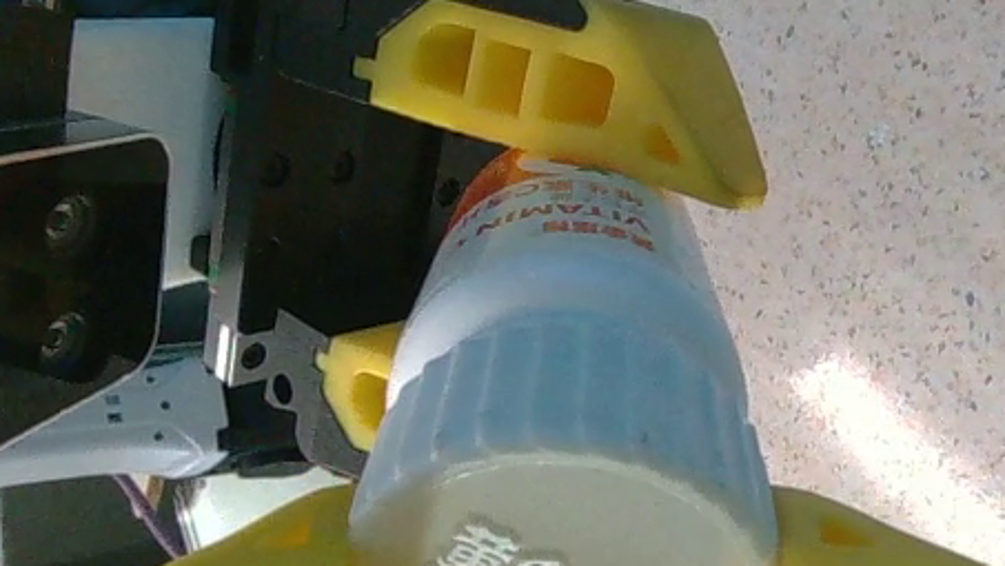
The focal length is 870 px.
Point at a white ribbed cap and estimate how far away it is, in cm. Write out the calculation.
Pixel: (564, 533)
Edges: (351, 520), (773, 520)
Size in pixels = 773 - 351 = 422 px
Real size ~ 3.7 cm
Depth = focal length * real size / size in pixels = 870 * 3.7 / 422 = 7.6 cm
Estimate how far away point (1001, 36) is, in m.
0.308
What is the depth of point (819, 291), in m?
0.366
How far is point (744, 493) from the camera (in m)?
0.075
